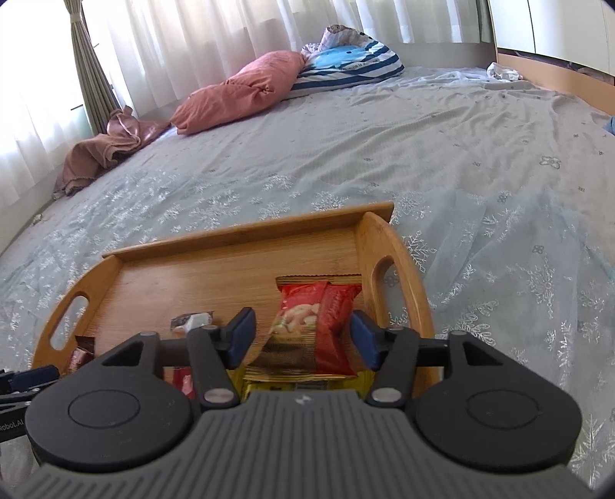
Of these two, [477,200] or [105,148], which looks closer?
[477,200]

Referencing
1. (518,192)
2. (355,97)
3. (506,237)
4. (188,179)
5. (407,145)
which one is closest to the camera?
(506,237)

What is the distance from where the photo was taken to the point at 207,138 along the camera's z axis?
826mm

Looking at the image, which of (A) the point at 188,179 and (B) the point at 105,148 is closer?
(A) the point at 188,179

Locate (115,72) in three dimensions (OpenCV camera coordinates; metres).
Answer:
(-1.164, -1.066, 1.248)

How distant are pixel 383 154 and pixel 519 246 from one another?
0.859 ft

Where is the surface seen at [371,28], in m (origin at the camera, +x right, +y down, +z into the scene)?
(0.343, -1.095, 1.121)

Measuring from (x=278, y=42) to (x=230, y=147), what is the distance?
102.0 centimetres

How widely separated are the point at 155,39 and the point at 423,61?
1.486 m

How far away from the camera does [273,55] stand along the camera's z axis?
103.6 cm

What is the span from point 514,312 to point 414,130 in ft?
1.341

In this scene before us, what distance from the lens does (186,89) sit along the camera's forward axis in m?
1.367

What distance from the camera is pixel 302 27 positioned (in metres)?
1.164

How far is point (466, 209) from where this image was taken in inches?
10.17

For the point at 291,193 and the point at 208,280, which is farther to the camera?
the point at 291,193

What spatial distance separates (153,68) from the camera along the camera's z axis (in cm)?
128.1

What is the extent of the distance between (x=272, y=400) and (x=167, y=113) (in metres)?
1.807

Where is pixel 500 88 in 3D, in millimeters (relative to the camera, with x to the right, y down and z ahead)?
(637, -507, 664)

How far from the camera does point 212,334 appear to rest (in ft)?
0.302

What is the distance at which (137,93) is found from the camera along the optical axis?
1358 millimetres

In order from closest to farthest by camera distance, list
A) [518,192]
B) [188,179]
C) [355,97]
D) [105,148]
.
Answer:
[518,192]
[188,179]
[355,97]
[105,148]

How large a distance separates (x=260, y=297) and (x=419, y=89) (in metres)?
0.839

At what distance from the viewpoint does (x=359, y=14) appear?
42.70 inches
